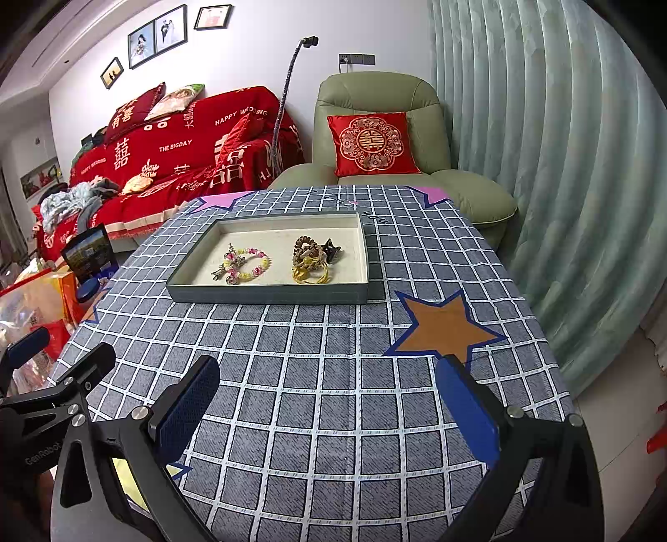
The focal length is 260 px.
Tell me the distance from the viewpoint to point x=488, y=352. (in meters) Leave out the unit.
0.253
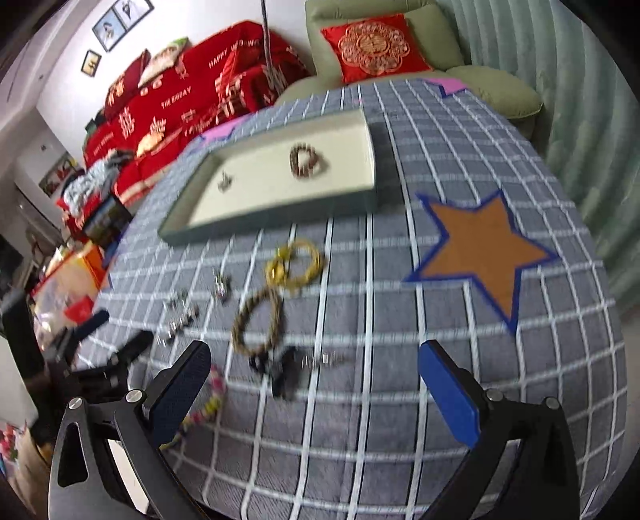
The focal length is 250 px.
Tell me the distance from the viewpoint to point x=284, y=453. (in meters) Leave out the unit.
0.145
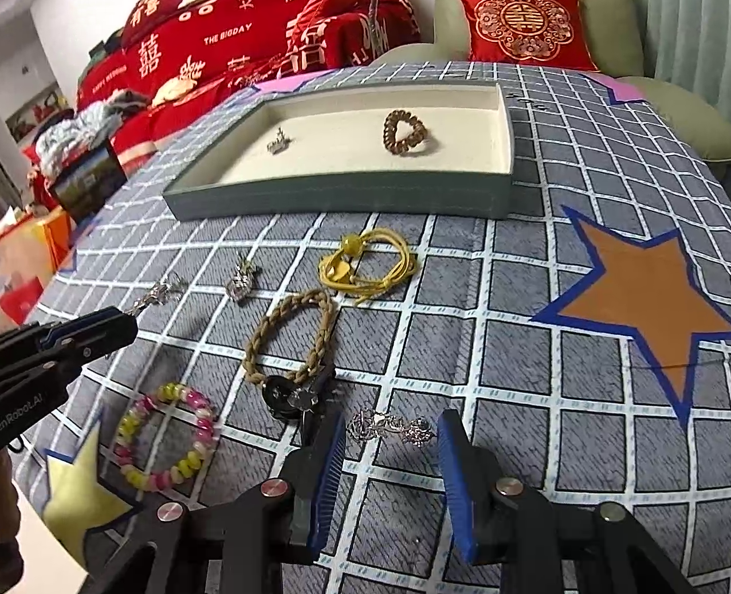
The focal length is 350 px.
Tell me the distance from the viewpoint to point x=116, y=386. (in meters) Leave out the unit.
0.193
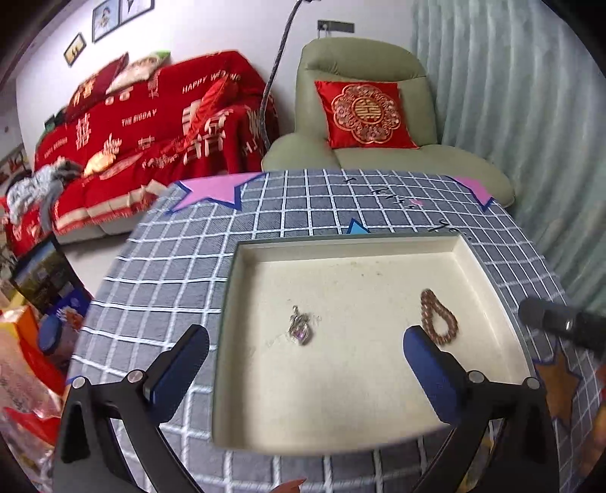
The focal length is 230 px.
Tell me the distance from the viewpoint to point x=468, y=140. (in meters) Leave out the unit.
0.876
